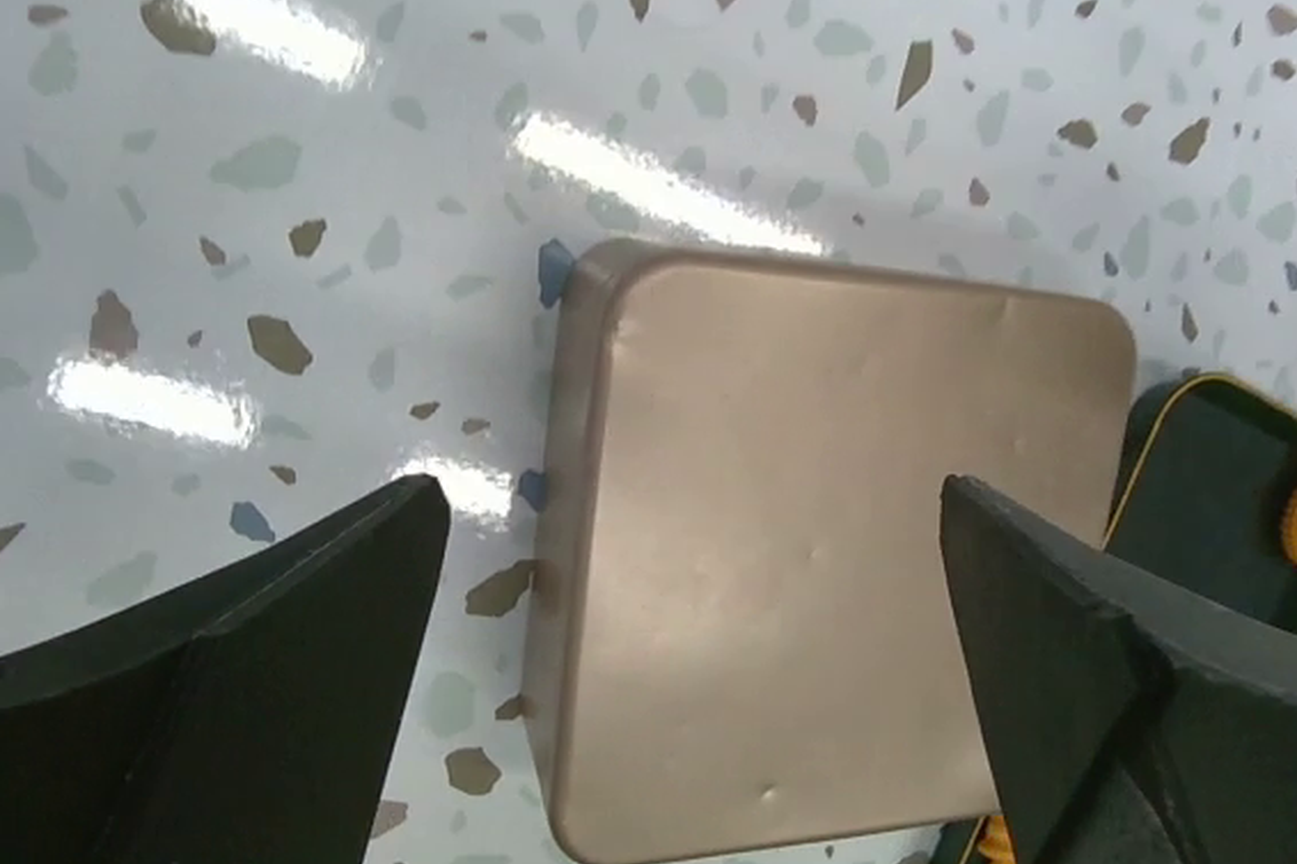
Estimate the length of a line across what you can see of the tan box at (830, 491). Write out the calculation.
True span ≈ 18.0 cm
Opposite edges: (792, 842), (855, 270)
Span in pixels = √((855 - 792)² + (842 - 270)²) = 575 px
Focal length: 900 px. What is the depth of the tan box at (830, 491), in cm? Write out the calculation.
Depth = focal length · true span / span in pixels = 900 · 18.0 / 575 = 28.2 cm
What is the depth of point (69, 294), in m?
0.244
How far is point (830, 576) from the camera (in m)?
0.268
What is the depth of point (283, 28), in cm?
25.2
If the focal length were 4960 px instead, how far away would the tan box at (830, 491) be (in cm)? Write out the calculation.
Depth = focal length · true span / span in pixels = 4960 · 18.0 / 575 = 155.3 cm
